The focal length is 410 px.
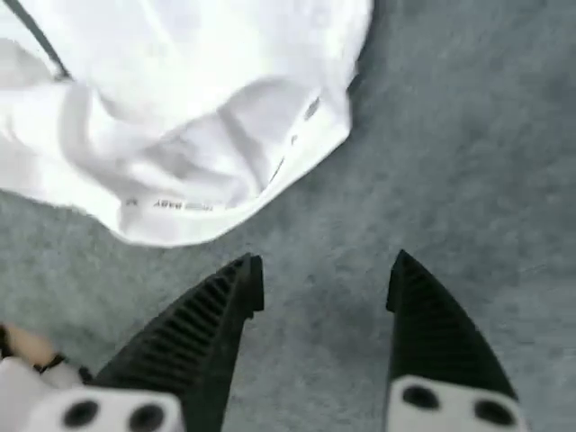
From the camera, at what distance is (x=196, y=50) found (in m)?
0.17

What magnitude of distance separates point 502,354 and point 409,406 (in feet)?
0.68

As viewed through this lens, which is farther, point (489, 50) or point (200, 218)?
point (200, 218)

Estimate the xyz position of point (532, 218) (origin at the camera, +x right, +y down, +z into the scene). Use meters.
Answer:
(0.122, 0.004, 0.202)

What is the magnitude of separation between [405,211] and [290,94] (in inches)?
3.18

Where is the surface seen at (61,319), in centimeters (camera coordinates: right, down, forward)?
(-13.2, 6.5, 24.4)

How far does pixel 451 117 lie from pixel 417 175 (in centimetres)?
2.9

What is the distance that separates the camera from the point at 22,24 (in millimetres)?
167

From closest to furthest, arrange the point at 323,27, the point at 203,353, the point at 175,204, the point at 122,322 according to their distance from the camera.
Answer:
1. the point at 203,353
2. the point at 323,27
3. the point at 175,204
4. the point at 122,322

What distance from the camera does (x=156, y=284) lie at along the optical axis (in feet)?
0.75

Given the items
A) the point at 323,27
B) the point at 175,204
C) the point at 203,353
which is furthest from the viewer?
the point at 175,204

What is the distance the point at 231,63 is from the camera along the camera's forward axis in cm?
17.2

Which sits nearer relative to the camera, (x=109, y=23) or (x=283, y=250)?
(x=109, y=23)

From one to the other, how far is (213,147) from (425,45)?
100 mm

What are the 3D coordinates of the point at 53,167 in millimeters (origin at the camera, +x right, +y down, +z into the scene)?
(-110, -21, 197)

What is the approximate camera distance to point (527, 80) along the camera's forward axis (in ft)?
0.57

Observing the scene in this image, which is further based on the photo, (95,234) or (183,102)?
(95,234)

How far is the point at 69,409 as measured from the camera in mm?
73

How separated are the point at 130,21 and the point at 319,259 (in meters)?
0.14

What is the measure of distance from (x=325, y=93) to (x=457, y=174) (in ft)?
0.24

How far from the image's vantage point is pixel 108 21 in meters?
0.17

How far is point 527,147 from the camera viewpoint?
186 mm

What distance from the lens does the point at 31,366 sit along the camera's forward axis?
25.6cm
